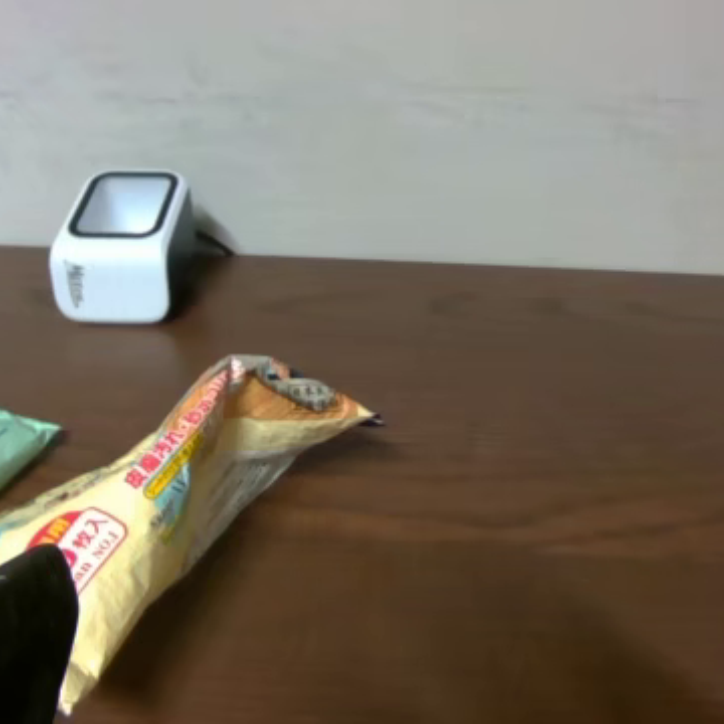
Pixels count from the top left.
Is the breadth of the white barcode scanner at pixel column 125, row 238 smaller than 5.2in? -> yep
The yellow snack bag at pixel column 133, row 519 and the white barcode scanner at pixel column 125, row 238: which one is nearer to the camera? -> yellow snack bag
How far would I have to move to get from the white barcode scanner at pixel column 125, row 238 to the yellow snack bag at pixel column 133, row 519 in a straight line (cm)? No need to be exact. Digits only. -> 30
